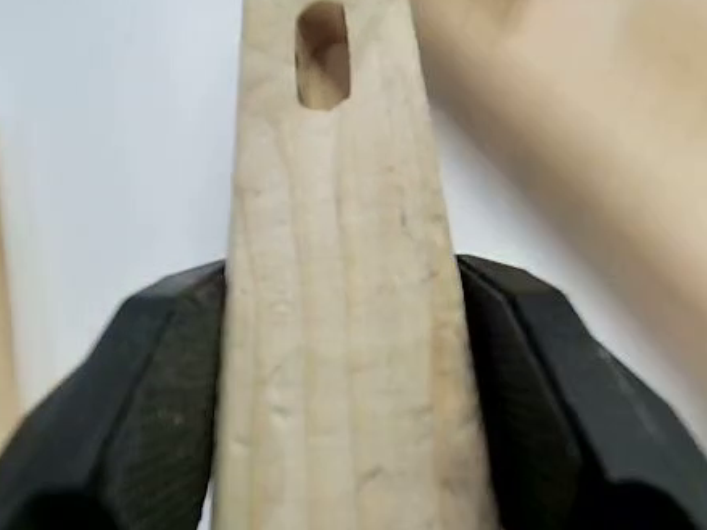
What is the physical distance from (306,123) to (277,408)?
0.178 ft

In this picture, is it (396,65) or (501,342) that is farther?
(396,65)

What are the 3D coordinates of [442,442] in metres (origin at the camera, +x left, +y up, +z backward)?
(-0.012, -0.025, -0.071)

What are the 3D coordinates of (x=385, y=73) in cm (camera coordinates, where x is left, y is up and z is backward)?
(-0.7, 4.0, -10.0)

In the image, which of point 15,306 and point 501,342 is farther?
point 15,306

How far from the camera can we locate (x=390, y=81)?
0.099 meters

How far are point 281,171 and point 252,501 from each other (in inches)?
2.19

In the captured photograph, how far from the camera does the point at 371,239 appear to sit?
3.33 inches

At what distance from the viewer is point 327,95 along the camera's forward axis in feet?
0.341

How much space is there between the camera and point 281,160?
3.61 inches

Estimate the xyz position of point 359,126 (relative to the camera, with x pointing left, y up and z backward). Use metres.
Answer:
(-0.001, 0.027, -0.094)

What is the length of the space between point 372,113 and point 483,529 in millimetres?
72

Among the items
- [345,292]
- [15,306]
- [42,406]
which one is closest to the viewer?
[42,406]

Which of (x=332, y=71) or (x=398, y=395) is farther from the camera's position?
(x=332, y=71)

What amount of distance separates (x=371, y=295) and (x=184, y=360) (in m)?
0.031

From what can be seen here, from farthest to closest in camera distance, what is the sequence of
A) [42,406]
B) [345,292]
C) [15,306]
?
[15,306]
[345,292]
[42,406]

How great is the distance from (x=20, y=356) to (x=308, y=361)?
0.120 meters

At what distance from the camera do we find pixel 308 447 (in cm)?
7.2

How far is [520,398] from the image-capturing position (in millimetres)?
66

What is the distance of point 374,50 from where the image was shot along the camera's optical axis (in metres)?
0.102

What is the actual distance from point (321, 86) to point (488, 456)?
0.080 meters

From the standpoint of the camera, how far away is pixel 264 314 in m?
0.080

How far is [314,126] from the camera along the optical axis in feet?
0.310
